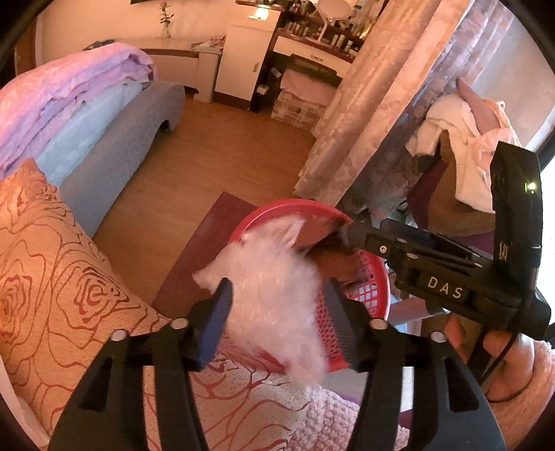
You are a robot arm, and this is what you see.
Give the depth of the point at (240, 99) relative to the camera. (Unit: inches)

49.2 inches.

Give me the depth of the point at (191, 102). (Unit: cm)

122.2 centimetres.

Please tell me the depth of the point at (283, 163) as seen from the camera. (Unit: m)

1.134 metres.

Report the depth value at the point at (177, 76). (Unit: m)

1.085 metres.

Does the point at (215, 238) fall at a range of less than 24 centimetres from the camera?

No.

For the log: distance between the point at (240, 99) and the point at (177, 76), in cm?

51.0 centimetres.

